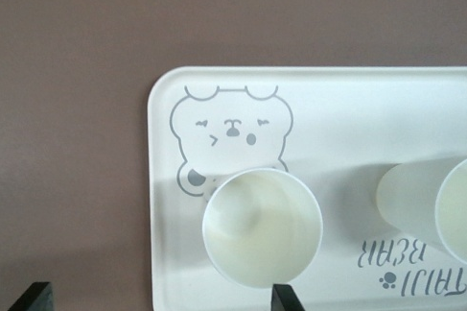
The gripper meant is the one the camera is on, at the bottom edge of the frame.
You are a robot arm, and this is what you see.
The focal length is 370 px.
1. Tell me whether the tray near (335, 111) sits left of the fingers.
no
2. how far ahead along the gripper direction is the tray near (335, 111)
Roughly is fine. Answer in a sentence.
The axial distance from the jaws to the tray near (335, 111) is 16 centimeters.
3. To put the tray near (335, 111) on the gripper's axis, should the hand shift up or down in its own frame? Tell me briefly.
Move the gripper up.
